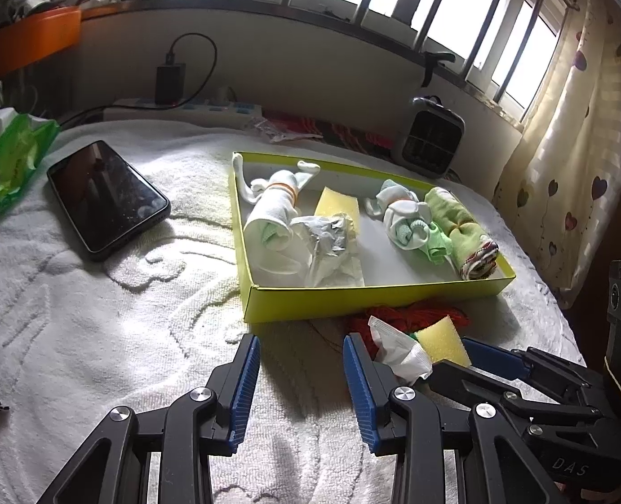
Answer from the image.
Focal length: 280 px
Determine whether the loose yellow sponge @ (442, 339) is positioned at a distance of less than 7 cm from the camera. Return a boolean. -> False
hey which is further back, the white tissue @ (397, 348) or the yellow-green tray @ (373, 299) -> The yellow-green tray.
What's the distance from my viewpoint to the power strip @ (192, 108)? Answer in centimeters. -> Around 34.8 cm.
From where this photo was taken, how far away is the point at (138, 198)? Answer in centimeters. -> Around 18.5 cm.
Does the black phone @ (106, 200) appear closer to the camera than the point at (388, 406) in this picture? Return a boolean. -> False
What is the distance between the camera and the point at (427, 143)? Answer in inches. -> Around 16.4 in.
